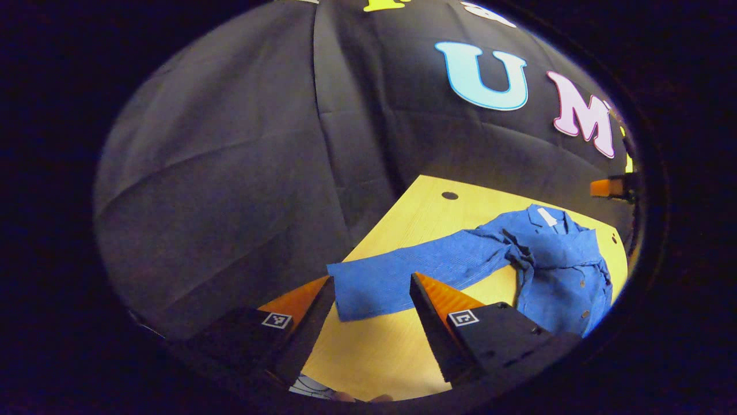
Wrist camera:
What's the depth of the point at column 240, row 214 in this frame?
[1] 35 in
[2] 9 in
[3] 18 in
[4] 5 in
[3] 18 in
the camera and the point at column 250, row 259 less than 33 in apart?
[1] Yes
[2] No
[1] Yes
Find the difference in distance from the camera, the point at column 369, row 111 versus the yellow wooden table located at column 403, row 346.
[1] 17 in
[2] 4 in
[3] 2 in
[4] 8 in
[1] 17 in
Compute the depth of the point at column 316, row 82 in camera coordinates.
[1] 7 in
[2] 4 in
[3] 11 in
[4] 19 in
[4] 19 in
What distance is the point at column 429, row 197 from the camera at?
[1] 20 in
[2] 41 in
[1] 20 in
30 in: is the point at column 485, row 105 farther than that from the camera?
[1] No
[2] Yes
[1] No
At what distance from the camera does the point at column 263, row 251 appear?
[1] 30 in
[2] 42 in
[3] 59 in
[4] 21 in
[4] 21 in
